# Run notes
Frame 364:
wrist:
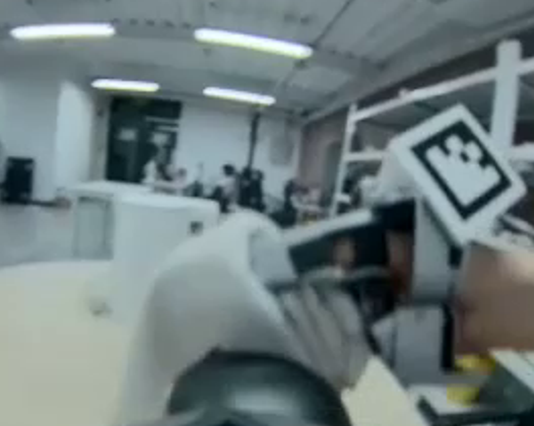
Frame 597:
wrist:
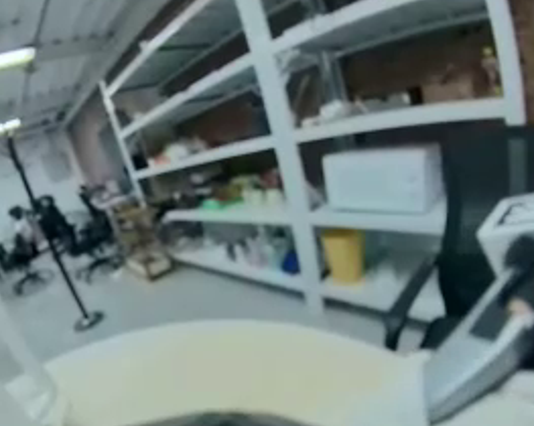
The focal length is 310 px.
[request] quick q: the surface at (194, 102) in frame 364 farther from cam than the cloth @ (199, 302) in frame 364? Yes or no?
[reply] yes
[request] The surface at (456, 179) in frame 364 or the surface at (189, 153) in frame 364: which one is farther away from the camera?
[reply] surface at (189, 153) in frame 364
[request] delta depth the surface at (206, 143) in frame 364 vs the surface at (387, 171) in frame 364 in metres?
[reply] 5.34
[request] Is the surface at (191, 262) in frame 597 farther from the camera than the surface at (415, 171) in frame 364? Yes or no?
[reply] yes
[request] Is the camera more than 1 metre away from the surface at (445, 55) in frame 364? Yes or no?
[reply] yes
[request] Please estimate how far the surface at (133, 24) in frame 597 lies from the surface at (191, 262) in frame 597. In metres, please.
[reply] 2.63
